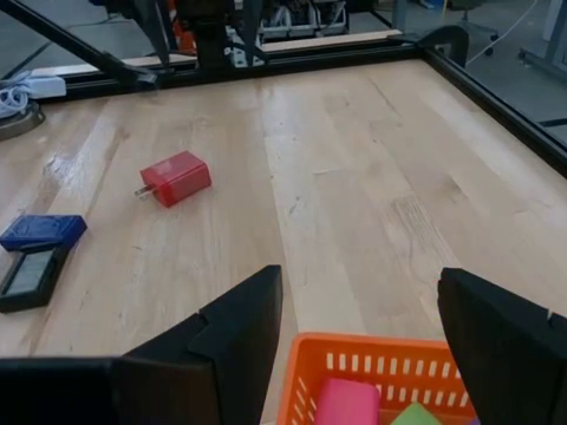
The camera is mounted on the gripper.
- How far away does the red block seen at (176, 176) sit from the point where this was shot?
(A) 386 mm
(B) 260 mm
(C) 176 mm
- A
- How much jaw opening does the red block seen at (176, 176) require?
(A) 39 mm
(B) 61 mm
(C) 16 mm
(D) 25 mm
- B
